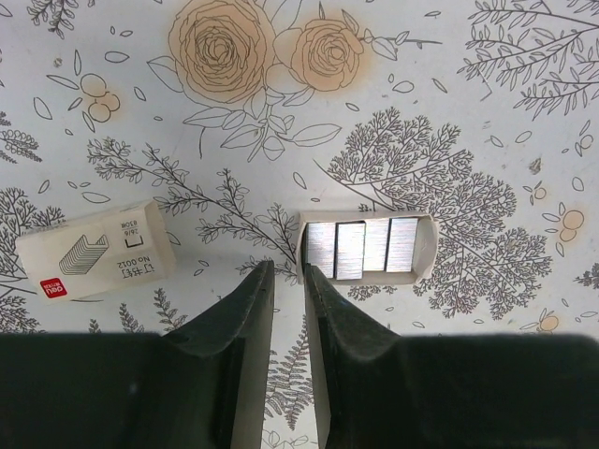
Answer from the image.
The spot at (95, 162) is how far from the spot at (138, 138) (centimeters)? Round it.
about 2 cm

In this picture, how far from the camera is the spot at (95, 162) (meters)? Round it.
about 0.15 m

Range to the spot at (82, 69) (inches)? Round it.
about 5 in

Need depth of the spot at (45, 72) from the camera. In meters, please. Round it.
about 0.14 m

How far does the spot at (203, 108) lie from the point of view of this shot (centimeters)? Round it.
about 15 cm

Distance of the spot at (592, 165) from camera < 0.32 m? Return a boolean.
true

